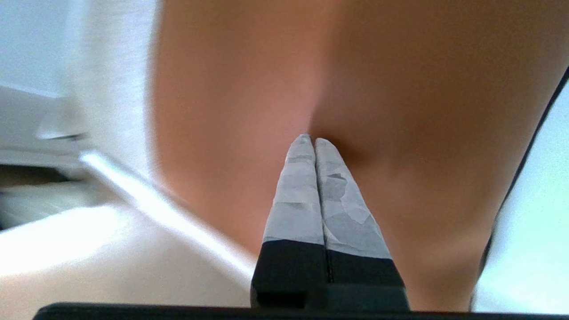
Could you tell me how far apart the rust-orange cloth @ (399, 89) and the spot at pixel (375, 188) really are, in mm? Format: JSON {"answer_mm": 51}
Could you tell me how far apart the spot at pixel (208, 92) and the spot at pixel (293, 92) really are, in mm? Format: JSON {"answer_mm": 66}
Could you tell me how far apart the spot at pixel (251, 76) and the spot at pixel (334, 105) really are, in mm? Format: JSON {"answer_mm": 55}
